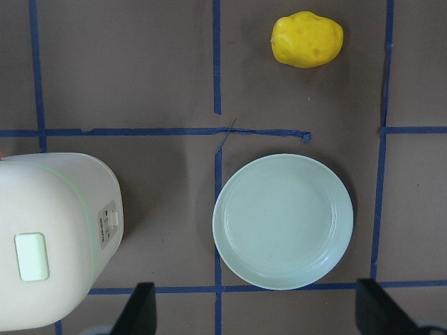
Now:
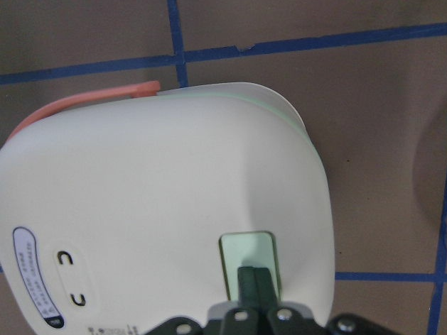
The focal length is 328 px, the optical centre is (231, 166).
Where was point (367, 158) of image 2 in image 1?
[166, 206]
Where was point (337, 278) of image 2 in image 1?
[153, 291]
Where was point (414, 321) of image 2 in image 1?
[205, 323]
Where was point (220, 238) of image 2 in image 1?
[16, 238]
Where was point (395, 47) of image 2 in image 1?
[178, 139]
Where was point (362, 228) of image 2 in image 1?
[166, 254]
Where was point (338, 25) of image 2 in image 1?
[144, 123]
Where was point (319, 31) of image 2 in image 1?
[133, 125]
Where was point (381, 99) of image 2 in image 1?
[172, 169]
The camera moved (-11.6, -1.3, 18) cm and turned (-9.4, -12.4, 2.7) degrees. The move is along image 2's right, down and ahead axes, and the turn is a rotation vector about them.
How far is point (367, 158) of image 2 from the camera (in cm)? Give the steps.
Same point in image 1: (166, 206)
Lens distortion: small
With the camera's turn undone = (166, 206) rotated by (9.4, 12.4, -2.7) degrees = (239, 153)
Parallax in x = 239 - 367 = -128 px
Pixels from centre = 239 - 231 = 8 px
Depth = (focal length · move right - pixels from centre · move ahead) / parallax = (328 · (-11.6) - 8 · 18) / (-128) = (-3804.8 - 144) / (-128) = -3948.8 / (-128) = 30.9 cm
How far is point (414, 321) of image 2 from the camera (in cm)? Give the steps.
Same point in image 1: (205, 323)
Lens distortion: small
With the camera's turn undone = (205, 323) rotated by (9.4, 12.4, -2.7) degrees = (282, 261)
Parallax in x = 282 - 414 = -132 px
Pixels from centre = 282 - 231 = 51 px
Depth = (focal length · move right - pixels from centre · move ahead) / parallax = (328 · (-11.6) - 51 · 18) / (-132) = (-3804.8 - 918) / (-132) = -4722.8 / (-132) = 35.8 cm
